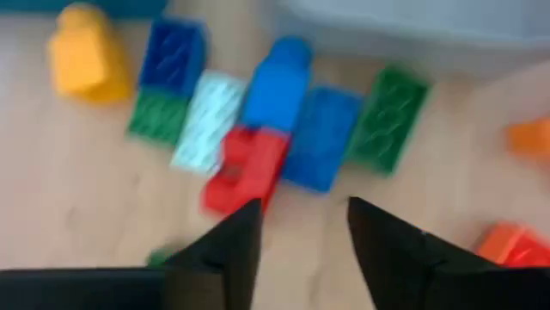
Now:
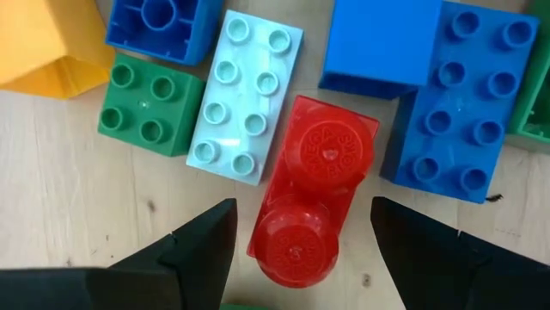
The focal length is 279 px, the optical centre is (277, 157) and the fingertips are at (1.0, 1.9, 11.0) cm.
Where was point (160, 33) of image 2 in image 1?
[169, 78]
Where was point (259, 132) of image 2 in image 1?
[216, 142]
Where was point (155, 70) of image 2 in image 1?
[163, 98]
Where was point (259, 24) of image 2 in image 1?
[220, 78]
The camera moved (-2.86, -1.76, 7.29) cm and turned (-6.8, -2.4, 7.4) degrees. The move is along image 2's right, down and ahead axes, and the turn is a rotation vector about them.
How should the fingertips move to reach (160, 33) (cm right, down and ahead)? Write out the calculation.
Match in image 1: (169, 78)
Lens distortion: small
Without the rotation = (169, 78) rotated by (6.8, 2.4, -7.4) degrees = (167, 57)
Parallax in y = 57 - 33 = 24 px
Pixels from centre = 57 - 157 = -100 px
Depth = (focal length × move down - pixels from centre × move ahead) / parallax = (279 × (-1.76) - (-100) × 7.29) / 24 = (-491.04 - (-729)) / 24 = 237.96 / 24 = 9.9 cm
Right of the camera = (x - centre x) × depth / focal length = (160 - 277) × 9.9 / 279 = -4.2 cm
Down from the camera = (y - centre y) × depth / focal length = (33 - 157) × 9.9 / 279 = -4.4 cm
From the fingertips = (right, down, depth) - fingertips = (-4.2, -4.4, 9.9) - (1.0, 1.9, 11.0) = (-5.2, -6.3, -1.1) cm
Between the fingers? no
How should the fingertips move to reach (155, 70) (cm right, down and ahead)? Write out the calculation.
Match in image 1: (163, 98)
Lens distortion: small
Without the rotation = (163, 98) rotated by (6.8, 2.4, -7.4) degrees = (164, 79)
Parallax in x = 164 - 155 = 9 px, too small to triangulate
Depth ≈ 10.0 cm
Right of the camera = (x - centre x) × depth / focal length = (155 - 277) × 10.0 / 279 = -4.4 cm
Down from the camera = (y - centre y) × depth / focal length = (70 - 157) × 10.0 / 279 = -3.1 cm
From the fingertips = (right, down, depth) - fingertips = (-4.4, -3.1, 10.0) - (1.0, 1.9, 11.0) = (-5.4, -5.0, -1.0) cm
Between the fingers? no
